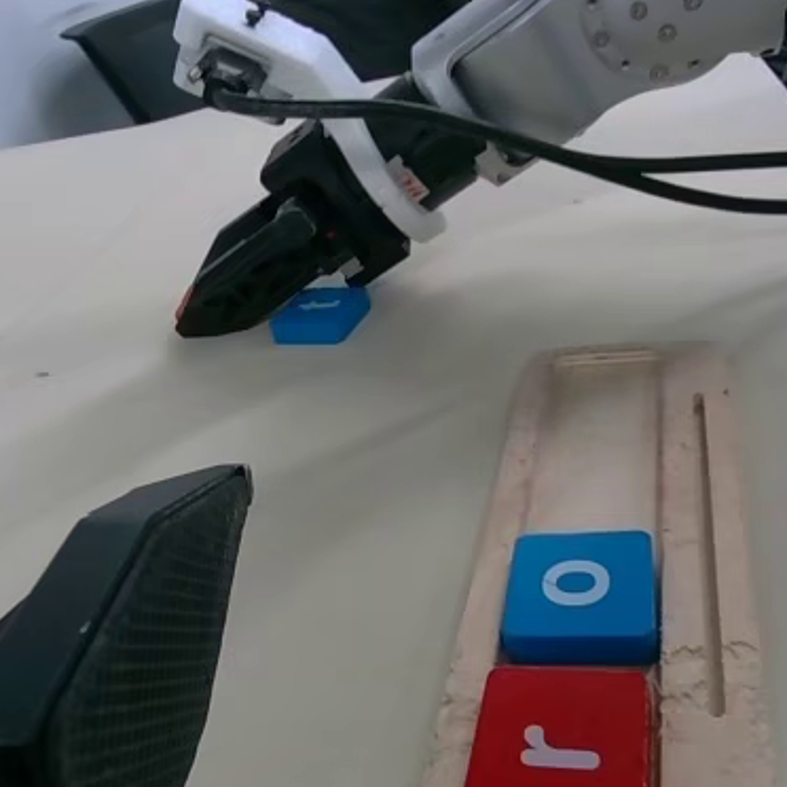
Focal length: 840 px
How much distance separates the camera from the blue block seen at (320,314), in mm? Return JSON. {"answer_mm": 310}
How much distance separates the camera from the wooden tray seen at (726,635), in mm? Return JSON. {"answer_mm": 158}
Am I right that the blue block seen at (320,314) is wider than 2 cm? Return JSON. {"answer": true}
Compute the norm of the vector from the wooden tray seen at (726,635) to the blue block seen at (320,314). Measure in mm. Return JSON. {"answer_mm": 203}
